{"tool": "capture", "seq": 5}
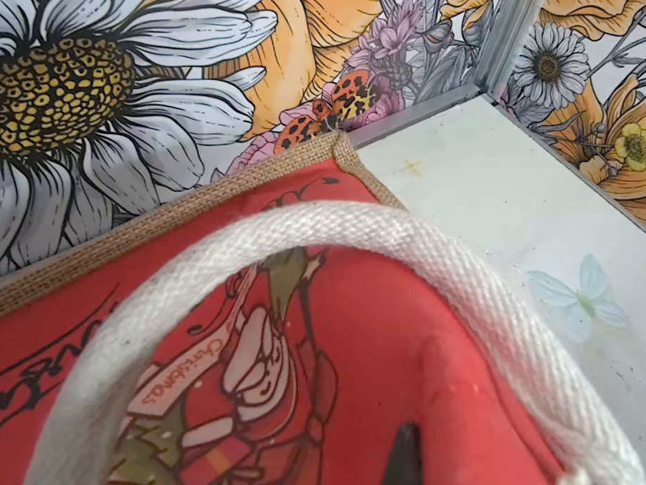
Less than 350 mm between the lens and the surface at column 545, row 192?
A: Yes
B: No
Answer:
B
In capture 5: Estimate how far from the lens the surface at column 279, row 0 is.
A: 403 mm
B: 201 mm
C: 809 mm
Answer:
A
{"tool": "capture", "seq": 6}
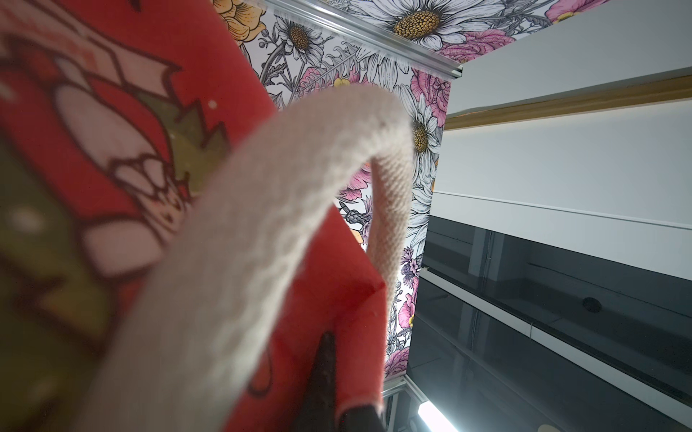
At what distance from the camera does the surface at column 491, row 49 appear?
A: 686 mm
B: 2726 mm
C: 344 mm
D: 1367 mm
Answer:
A
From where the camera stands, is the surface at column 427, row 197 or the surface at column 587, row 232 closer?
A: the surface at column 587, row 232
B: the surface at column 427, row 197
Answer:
B
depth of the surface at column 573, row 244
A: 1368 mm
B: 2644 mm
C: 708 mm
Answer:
A
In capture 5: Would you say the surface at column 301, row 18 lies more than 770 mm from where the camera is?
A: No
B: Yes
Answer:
A
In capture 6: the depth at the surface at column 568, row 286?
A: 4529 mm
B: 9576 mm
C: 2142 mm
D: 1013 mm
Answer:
C
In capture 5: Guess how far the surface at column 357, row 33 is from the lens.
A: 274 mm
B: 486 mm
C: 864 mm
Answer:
B
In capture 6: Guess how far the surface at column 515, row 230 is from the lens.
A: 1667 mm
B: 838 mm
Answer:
A
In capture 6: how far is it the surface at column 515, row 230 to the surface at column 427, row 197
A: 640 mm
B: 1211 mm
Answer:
B
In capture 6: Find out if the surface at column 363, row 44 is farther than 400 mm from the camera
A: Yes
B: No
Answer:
A
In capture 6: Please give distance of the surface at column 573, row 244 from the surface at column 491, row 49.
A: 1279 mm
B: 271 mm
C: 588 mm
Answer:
A
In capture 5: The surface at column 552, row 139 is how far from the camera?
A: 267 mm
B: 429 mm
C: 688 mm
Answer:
C
